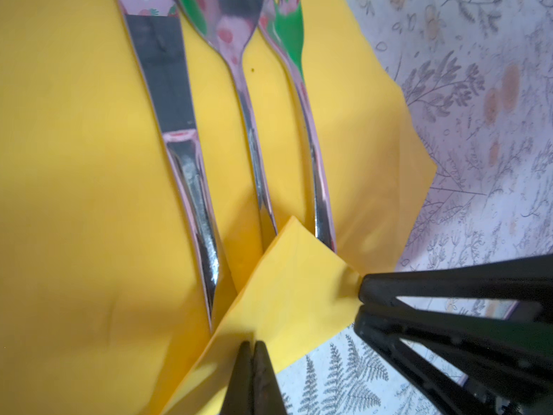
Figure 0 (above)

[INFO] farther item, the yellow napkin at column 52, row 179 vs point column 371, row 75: Point column 371, row 75.
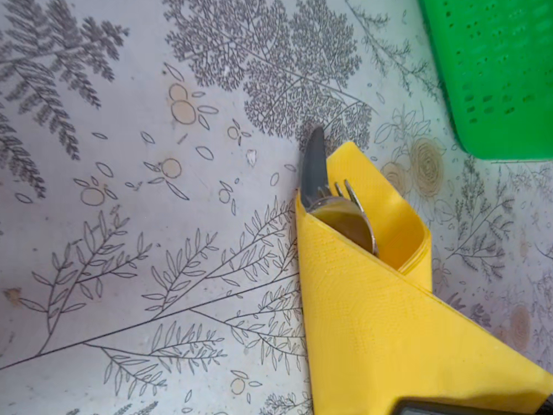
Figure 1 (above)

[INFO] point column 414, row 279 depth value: 177 mm.
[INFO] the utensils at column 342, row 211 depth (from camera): 186 mm.
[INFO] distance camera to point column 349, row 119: 229 mm.
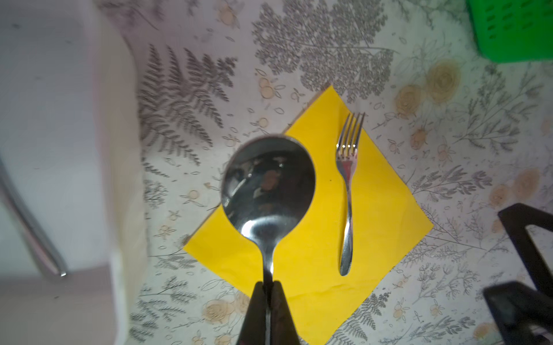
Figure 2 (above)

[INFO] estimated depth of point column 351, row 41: 172 mm.
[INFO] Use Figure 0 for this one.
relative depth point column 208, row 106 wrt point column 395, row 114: -59 mm.
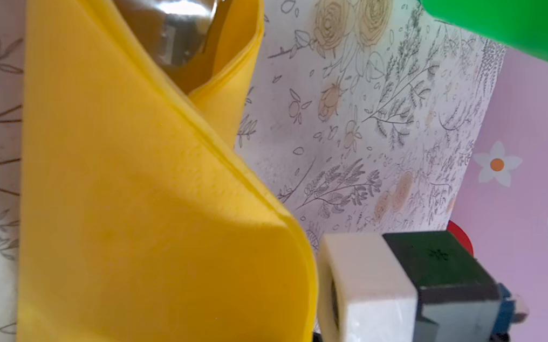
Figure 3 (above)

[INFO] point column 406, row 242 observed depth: 115 mm.
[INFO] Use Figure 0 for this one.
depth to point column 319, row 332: 119 mm.
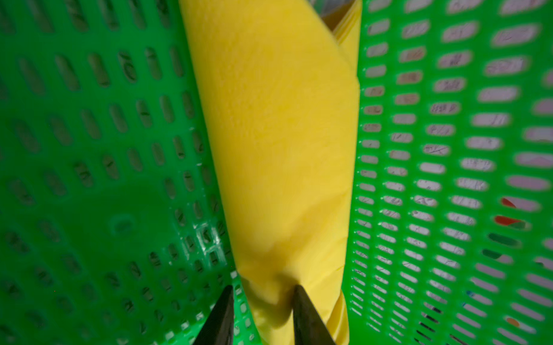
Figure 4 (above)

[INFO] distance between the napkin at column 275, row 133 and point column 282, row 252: 46 mm.
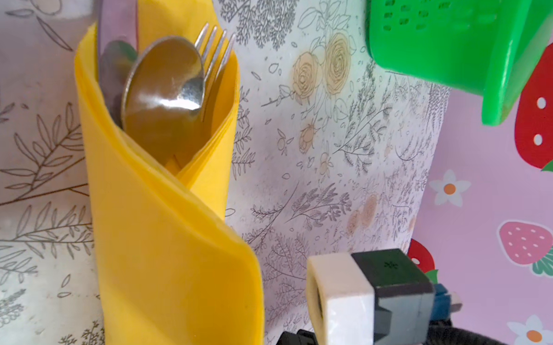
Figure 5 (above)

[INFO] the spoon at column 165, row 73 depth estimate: 114 mm.
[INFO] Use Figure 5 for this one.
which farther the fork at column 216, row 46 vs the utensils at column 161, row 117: The fork.
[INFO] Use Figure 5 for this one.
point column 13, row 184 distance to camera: 94 mm.
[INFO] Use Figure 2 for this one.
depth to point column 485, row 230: 247 mm.
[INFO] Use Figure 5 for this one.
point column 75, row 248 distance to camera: 112 mm.
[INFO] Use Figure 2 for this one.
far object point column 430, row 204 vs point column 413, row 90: Point column 430, row 204.
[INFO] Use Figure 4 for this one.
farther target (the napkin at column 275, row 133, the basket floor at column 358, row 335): The basket floor.
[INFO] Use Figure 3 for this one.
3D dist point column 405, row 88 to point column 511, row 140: 373 mm.
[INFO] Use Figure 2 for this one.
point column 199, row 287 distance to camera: 199 mm.
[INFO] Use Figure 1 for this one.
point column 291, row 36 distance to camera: 209 mm.
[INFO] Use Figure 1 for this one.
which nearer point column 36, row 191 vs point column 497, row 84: Point column 36, row 191.
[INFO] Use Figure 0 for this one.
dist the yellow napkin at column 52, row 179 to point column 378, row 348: 129 mm.
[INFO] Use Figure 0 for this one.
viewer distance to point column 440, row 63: 166 mm.
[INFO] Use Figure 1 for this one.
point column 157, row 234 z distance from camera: 153 mm.
